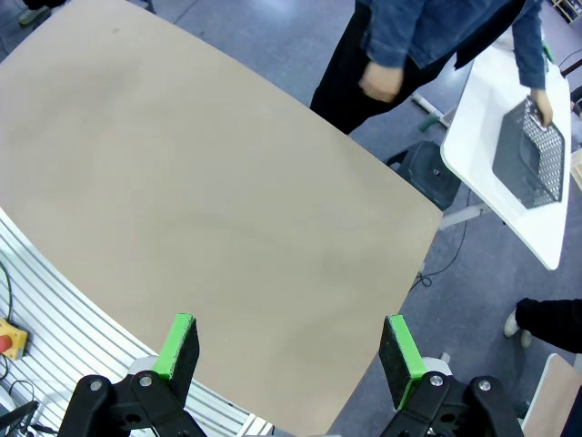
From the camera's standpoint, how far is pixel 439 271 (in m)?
1.758

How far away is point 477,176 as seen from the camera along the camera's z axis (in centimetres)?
82.0

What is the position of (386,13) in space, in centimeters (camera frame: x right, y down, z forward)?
(18.7, -41.8, 53.7)

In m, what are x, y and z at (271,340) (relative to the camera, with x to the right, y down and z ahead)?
(-0.039, 0.217, 0.589)

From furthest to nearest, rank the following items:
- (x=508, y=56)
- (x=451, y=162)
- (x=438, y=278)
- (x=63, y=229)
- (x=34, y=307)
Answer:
(x=438, y=278) > (x=508, y=56) > (x=451, y=162) > (x=34, y=307) > (x=63, y=229)

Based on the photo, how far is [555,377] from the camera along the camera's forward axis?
2.845 feet

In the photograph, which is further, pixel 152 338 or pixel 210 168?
pixel 210 168

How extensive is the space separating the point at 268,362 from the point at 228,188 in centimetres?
34.4

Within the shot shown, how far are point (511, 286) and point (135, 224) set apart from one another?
7.408ft

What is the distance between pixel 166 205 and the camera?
597 millimetres

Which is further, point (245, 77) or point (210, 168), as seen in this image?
point (245, 77)

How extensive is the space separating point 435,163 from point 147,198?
4.000ft

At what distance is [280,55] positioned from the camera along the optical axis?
70.46 inches

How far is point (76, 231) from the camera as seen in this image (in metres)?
0.543

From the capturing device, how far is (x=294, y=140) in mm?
691

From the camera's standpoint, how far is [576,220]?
2.255 meters

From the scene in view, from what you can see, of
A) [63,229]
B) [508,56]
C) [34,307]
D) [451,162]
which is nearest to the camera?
[63,229]

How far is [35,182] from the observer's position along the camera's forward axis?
53.6 centimetres

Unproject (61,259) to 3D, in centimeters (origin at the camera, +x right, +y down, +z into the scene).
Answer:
(-44.6, 6.8, 52.3)

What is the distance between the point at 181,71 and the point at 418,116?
5.684 feet

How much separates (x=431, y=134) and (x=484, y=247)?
0.810 m

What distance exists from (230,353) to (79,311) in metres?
0.384

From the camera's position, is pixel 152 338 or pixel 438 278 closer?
pixel 152 338
